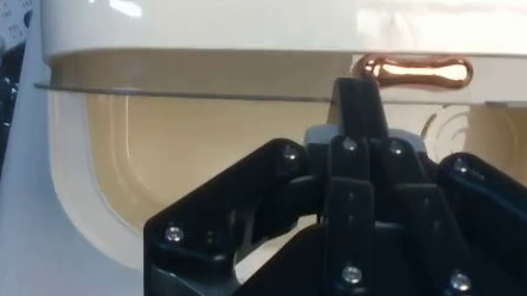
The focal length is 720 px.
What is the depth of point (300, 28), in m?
0.279
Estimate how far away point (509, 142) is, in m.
0.539
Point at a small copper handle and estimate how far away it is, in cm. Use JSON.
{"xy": [416, 73], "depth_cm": 28.0}
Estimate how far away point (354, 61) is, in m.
0.282
